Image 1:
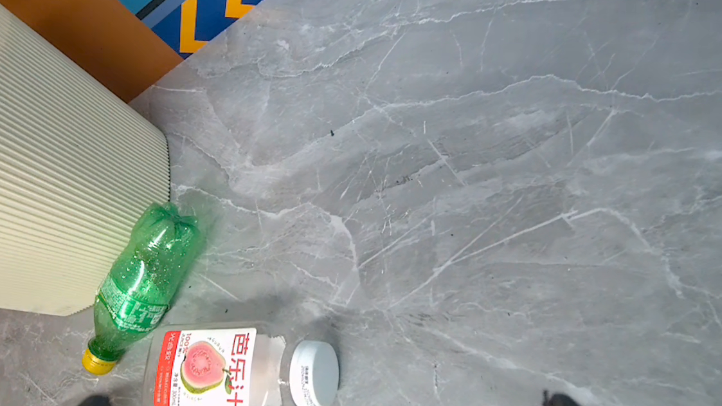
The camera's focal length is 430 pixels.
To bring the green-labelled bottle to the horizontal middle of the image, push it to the right.
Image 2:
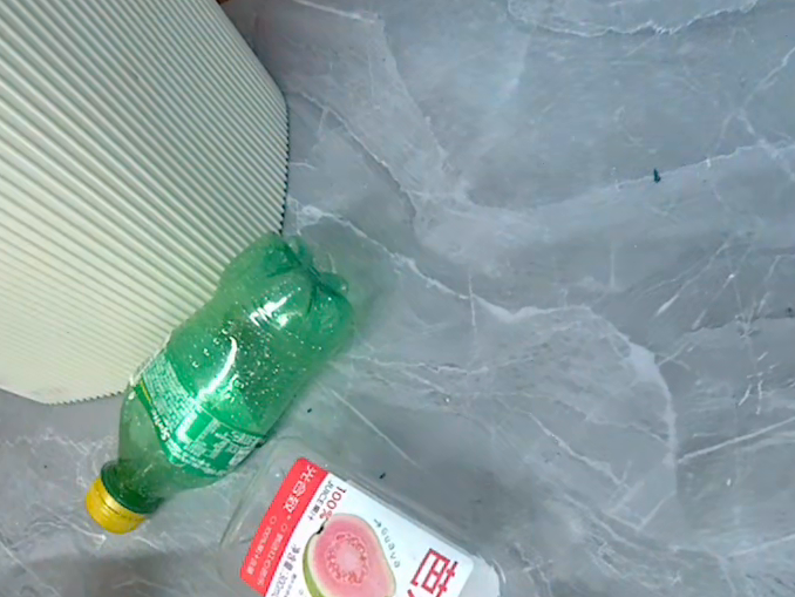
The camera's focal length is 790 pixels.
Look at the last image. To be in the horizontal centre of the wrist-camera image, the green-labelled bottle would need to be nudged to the right.
